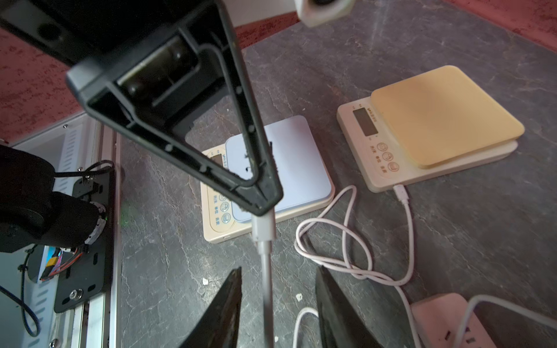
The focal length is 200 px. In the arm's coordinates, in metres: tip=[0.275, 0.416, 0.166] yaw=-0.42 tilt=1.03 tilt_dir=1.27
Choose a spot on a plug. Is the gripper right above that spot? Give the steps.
Plug: pixel (263, 224)
Spot straight below the gripper: (275, 281)
Offset right in the picture ≈ -0.001 m
Offset up in the picture ≈ 0.018 m
Picture right, in the arm's axes = (cos(yaw), sin(yaw)) = (cos(-0.42), sin(-0.42)) = (0.913, -0.408)
Picture up, in the arm's axes = (-sin(yaw), cos(yaw)) = (0.408, 0.913)
Move = offset right × picture right + offset up × picture up = -0.001 × (0.913, -0.408) + 0.018 × (0.408, 0.913) = (0.006, 0.017) m
New position = tip + move = (0.275, 0.416) + (0.006, 0.017) = (0.281, 0.433) m
Distance to move = √(0.006² + 0.017²) = 0.018 m
Lined up (within 0.02 m)? 0.018 < 0.02, so yes
